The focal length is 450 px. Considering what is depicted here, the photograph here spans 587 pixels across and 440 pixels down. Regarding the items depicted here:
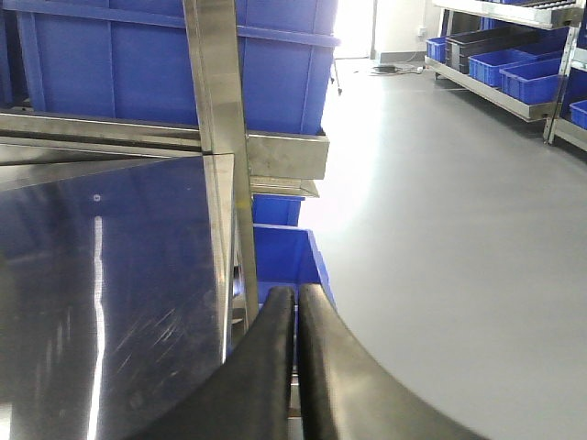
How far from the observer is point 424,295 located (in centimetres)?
158.4

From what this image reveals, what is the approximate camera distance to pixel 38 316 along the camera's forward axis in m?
0.344

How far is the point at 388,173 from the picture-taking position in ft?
8.230

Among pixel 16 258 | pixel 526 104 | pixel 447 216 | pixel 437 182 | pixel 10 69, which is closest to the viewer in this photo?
pixel 16 258

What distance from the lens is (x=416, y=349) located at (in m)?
1.356

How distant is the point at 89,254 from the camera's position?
421 mm

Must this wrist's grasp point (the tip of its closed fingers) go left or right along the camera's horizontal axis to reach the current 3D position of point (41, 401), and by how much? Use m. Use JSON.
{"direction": "left", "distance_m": 0.151}

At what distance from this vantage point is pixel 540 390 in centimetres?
121.6

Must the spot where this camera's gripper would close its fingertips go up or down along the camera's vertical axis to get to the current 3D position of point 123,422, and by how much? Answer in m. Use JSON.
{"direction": "down", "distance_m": 0.094}

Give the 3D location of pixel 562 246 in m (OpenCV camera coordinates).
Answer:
(1.074, 0.164, 1.835)

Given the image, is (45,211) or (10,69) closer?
(45,211)

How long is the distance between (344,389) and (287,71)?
687mm

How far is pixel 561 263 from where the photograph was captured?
1734 millimetres

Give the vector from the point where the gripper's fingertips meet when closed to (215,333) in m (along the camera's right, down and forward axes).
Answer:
(-0.056, 0.063, 0.209)

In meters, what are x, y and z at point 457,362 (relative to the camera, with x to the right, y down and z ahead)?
(0.466, 0.450, 1.308)

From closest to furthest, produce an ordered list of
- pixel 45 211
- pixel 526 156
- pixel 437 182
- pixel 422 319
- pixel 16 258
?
pixel 16 258 → pixel 45 211 → pixel 422 319 → pixel 437 182 → pixel 526 156

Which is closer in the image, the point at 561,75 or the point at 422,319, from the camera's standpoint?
the point at 422,319

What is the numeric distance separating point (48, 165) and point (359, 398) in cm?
65.6

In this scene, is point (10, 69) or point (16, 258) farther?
point (10, 69)

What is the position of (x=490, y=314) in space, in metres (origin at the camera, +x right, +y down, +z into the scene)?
(0.638, 0.357, 1.489)

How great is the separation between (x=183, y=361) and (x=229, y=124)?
402 millimetres

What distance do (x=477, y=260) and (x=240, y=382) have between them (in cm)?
184.0

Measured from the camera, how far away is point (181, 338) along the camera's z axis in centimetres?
32.4

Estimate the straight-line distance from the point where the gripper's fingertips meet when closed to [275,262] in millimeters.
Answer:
1190

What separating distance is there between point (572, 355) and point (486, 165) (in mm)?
1443

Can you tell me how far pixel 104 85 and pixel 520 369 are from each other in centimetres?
126.5

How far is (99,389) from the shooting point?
0.284m
